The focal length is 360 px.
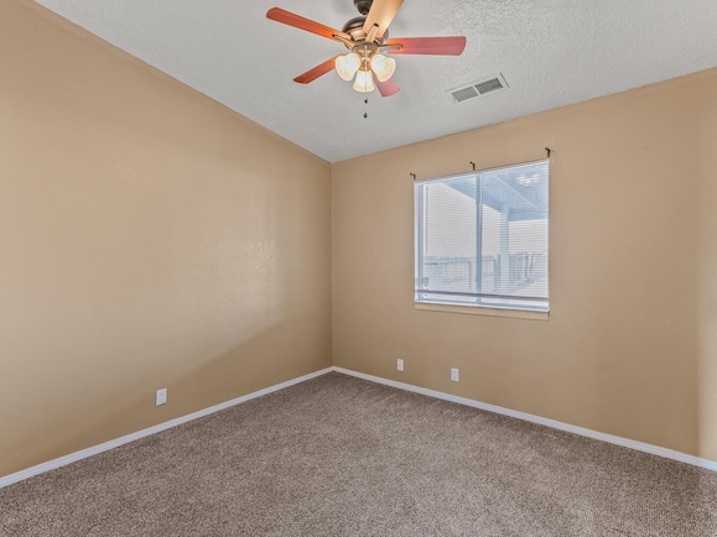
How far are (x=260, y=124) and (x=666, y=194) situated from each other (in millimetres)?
3514

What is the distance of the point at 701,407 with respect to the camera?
91.0 inches

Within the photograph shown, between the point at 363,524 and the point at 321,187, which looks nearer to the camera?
the point at 363,524

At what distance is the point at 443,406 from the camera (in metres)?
3.38

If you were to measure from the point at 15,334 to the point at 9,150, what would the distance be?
116cm

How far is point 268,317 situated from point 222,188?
137 cm

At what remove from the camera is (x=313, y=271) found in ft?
14.3

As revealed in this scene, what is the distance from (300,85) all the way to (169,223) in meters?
1.57

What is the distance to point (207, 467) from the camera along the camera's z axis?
8.04 ft

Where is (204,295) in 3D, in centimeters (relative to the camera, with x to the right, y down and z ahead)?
(-139, 24, 333)

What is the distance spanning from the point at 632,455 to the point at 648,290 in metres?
1.16

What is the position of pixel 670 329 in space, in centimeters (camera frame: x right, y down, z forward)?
(215, 42, 242)

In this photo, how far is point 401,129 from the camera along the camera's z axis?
137 inches

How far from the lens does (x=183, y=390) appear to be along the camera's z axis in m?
3.19

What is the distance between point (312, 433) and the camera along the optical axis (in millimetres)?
2901

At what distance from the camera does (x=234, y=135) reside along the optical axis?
354 cm

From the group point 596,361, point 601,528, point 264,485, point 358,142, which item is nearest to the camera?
point 601,528

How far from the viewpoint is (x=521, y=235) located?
10.2ft

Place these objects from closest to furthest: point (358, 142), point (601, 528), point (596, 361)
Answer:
point (601, 528) < point (596, 361) < point (358, 142)

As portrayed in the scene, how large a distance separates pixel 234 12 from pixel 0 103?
1541mm

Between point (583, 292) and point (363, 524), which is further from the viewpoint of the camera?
point (583, 292)

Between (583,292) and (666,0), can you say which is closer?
(666,0)

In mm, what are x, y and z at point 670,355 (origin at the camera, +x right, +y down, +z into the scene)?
(2151, 600, 2420)
